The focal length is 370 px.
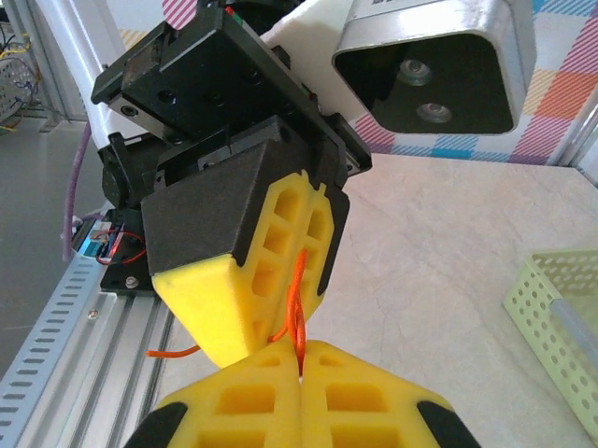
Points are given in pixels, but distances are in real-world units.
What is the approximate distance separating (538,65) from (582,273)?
42.1 cm

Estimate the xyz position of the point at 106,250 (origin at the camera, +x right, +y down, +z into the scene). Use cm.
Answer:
(-22.9, 3.1, 44.6)

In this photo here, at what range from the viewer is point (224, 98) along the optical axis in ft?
0.374

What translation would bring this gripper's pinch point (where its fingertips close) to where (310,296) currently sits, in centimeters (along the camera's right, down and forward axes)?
(0.4, -1.1, 3.3)

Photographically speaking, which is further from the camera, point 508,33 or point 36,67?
point 36,67

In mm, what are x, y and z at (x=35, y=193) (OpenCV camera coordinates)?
(-371, -45, 519)

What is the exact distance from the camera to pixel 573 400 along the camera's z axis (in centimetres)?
35.0

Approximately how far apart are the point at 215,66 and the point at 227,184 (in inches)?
1.29

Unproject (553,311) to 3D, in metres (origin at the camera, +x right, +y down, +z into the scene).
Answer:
(0.252, 0.084, 0.353)

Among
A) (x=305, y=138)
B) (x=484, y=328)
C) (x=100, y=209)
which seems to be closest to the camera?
(x=305, y=138)

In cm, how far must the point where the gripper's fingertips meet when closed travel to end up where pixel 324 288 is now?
4.2

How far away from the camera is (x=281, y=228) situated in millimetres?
111

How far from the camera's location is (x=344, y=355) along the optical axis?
82mm

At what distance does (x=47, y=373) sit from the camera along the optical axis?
0.335 meters

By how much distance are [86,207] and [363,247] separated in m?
0.389

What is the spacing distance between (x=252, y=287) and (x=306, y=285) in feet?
0.070

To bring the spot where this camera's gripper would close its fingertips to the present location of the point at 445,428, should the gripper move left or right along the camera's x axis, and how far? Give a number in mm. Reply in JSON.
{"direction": "right", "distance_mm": 22}

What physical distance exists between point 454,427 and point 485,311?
438mm

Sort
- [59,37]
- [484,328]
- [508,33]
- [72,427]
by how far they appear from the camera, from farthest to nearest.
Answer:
[484,328]
[59,37]
[72,427]
[508,33]

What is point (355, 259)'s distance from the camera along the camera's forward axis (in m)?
0.482

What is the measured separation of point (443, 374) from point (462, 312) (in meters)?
0.092

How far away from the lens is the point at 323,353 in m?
0.083

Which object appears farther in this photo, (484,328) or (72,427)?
(484,328)

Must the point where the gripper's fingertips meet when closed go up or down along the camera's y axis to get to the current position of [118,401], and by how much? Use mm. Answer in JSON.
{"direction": "down", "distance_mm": 121}

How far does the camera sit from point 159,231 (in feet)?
0.387

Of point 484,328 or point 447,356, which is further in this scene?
point 484,328

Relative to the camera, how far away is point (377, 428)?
0.190 ft
